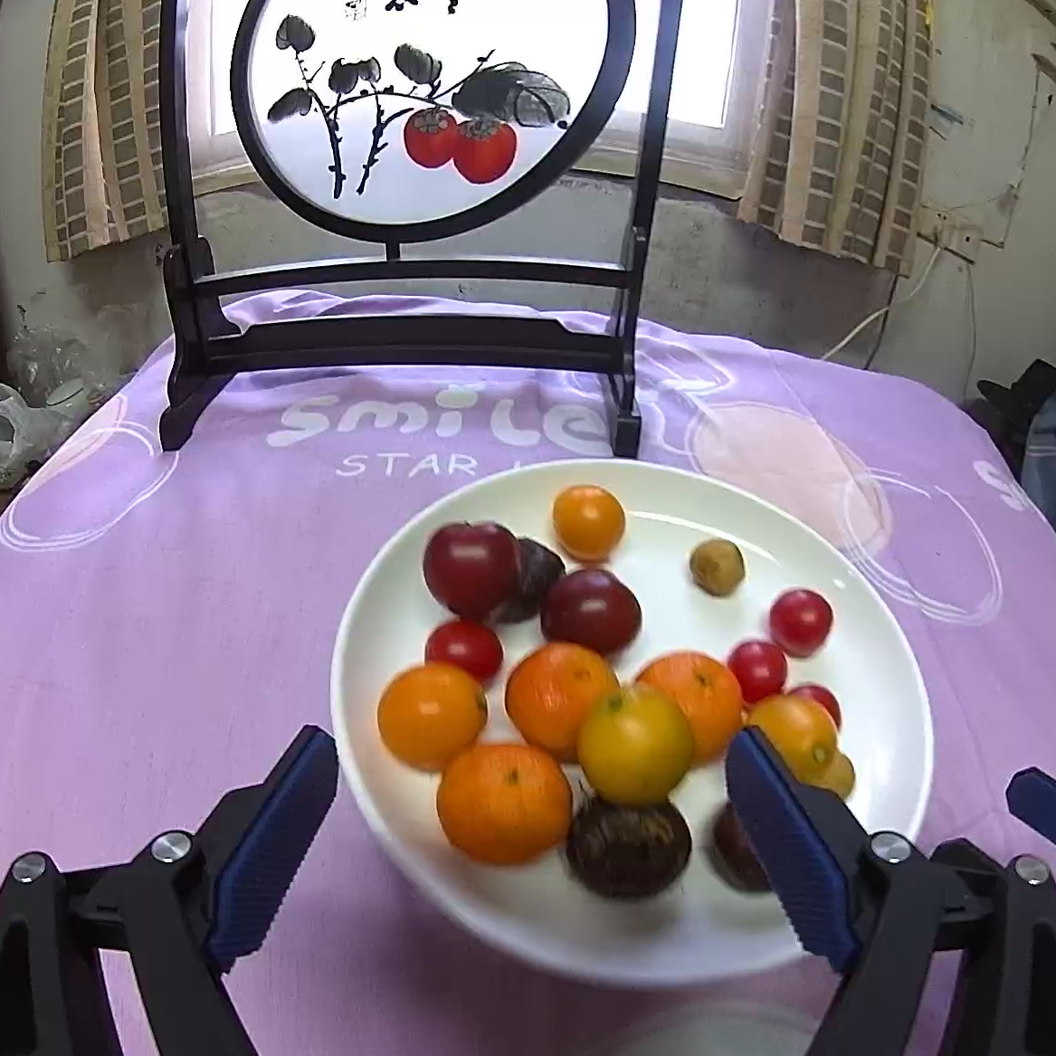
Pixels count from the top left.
Rejecting the object shown lower in the frame, which of the yellow-green fruit at [636, 741] or the dark purple fruit at [540, 566] would be chosen? the dark purple fruit
If a portrait-mode effect kept the foreground crisp and blurred the background, which of the dark purple fruit at [540, 566] or the yellow-green fruit at [636, 741] would end up sharper? the yellow-green fruit
If the image is revealed gradually from the bottom up, which of the dark purple fruit at [540, 566] or the yellow-green fruit at [636, 741] appears first? the yellow-green fruit
